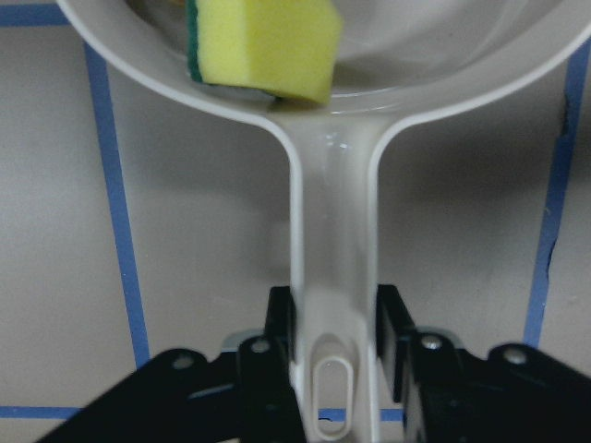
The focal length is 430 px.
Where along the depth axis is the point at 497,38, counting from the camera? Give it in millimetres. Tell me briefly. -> In camera coordinates, the point at 497,38 has a depth of 180mm.
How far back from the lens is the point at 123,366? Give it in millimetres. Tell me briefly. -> The point at 123,366 is at a depth of 259mm.
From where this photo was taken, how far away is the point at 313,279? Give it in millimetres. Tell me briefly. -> Along the camera's viewing axis, the point at 313,279 is 160mm out.
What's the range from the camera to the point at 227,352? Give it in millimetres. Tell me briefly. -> The camera sees the point at 227,352 at a depth of 109mm.
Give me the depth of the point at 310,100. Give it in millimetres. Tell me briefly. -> From the lens, the point at 310,100 is about 169mm away.
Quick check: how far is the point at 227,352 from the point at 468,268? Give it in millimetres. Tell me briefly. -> The actual distance between the point at 227,352 and the point at 468,268 is close to 173mm.
